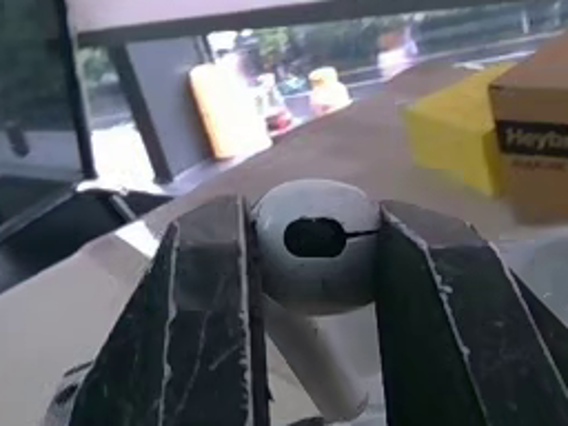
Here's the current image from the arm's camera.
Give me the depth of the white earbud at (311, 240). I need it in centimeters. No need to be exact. 10
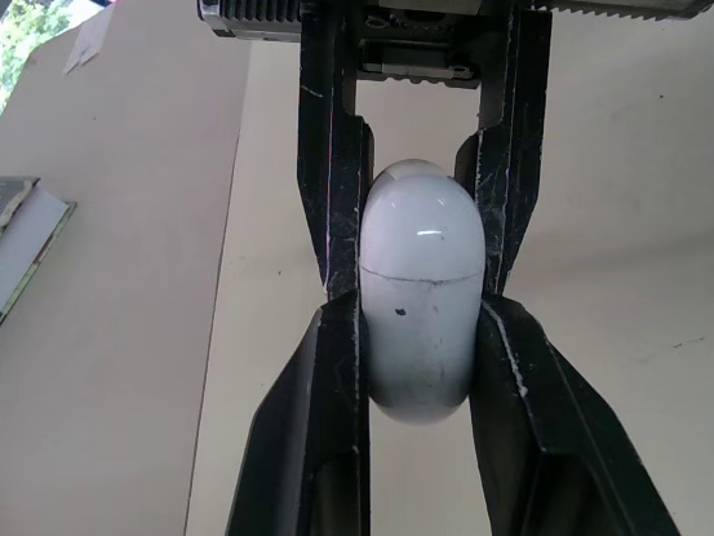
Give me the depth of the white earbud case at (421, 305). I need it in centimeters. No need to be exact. 8
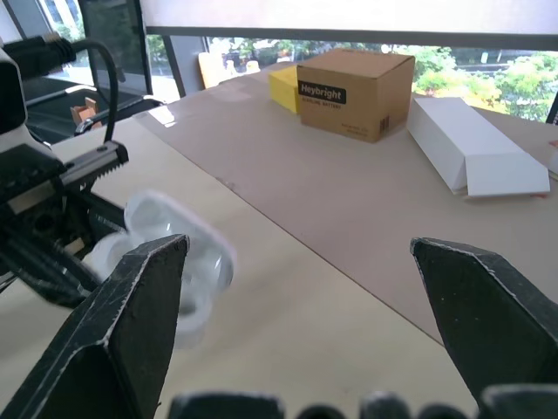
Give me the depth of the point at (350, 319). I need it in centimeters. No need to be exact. 26
